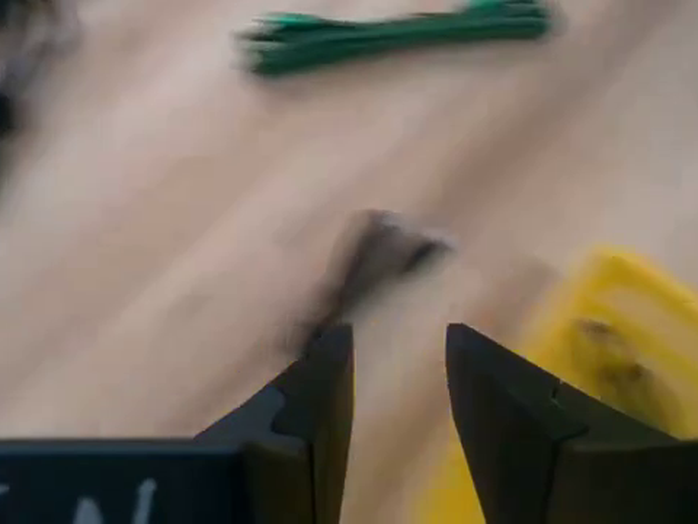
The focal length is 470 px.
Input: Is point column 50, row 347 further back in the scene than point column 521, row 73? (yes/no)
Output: no
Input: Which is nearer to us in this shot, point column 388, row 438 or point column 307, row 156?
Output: The closer one is point column 388, row 438.
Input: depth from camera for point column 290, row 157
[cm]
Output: 23.6 centimeters or so.
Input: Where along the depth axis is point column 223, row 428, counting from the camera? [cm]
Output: Estimated at 6.2 centimeters.
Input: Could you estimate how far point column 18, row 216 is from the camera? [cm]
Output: It's 22.6 centimeters away.
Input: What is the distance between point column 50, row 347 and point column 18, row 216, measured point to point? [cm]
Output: Best guess: 6.9 centimeters.
